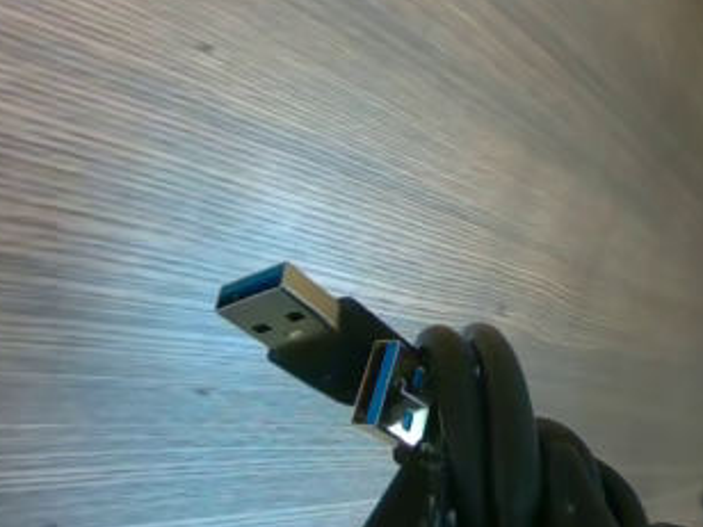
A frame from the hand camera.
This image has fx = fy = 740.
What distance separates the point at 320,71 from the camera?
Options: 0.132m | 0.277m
0.277m
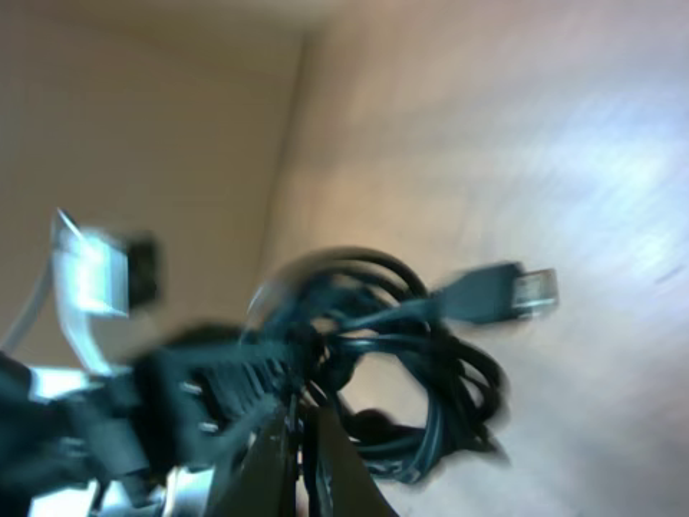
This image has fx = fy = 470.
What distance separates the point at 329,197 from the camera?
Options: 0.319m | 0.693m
0.693m
